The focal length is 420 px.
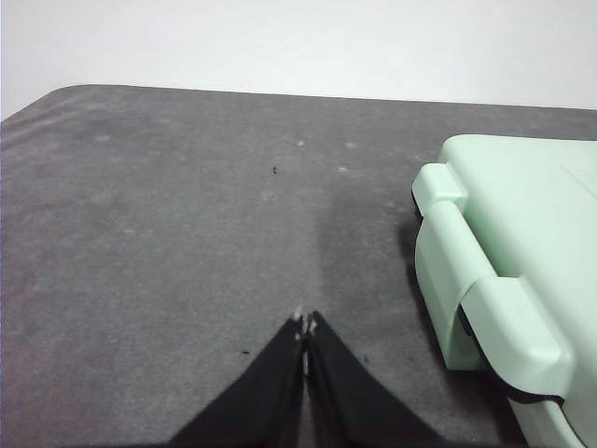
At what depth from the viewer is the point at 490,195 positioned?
0.835 feet

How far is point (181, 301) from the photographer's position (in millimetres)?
286

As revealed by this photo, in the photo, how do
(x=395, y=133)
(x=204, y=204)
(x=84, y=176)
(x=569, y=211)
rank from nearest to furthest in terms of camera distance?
(x=569, y=211) < (x=204, y=204) < (x=84, y=176) < (x=395, y=133)

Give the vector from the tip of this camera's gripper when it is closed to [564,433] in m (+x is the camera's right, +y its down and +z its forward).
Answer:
(0.099, 0.051, 0.040)

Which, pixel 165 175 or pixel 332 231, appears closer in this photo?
pixel 332 231

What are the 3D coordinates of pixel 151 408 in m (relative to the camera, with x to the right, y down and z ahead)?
(-0.080, 0.096, 0.222)

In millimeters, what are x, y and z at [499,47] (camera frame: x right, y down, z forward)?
(298, -273, 655)

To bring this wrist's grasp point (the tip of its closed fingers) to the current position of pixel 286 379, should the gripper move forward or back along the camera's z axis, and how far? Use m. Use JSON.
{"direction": "back", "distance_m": 0.038}

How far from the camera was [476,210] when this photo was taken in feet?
0.841

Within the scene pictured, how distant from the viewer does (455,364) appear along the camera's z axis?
0.244 m

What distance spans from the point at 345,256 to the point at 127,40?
0.521 meters

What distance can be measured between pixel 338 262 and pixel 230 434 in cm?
26.5

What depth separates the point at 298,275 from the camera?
315 millimetres

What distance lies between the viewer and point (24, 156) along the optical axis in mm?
454

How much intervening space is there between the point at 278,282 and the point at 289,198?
0.122 metres

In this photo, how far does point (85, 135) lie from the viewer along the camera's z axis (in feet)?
1.665

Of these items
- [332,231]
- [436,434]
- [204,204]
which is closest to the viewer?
[436,434]

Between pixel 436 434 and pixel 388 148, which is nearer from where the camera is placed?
pixel 436 434

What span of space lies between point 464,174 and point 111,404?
0.251 meters

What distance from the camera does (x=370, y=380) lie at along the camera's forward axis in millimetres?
83

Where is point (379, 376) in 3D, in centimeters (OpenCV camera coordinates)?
(4.2, 8.8, 24.5)

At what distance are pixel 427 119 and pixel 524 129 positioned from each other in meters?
0.134

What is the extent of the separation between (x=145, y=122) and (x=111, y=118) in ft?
0.158

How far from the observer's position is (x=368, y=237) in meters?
0.360

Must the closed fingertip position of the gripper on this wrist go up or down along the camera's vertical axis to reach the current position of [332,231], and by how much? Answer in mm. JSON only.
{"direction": "up", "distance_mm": 24}

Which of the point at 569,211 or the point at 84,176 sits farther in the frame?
the point at 84,176

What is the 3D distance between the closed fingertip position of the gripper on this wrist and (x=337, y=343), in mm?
25
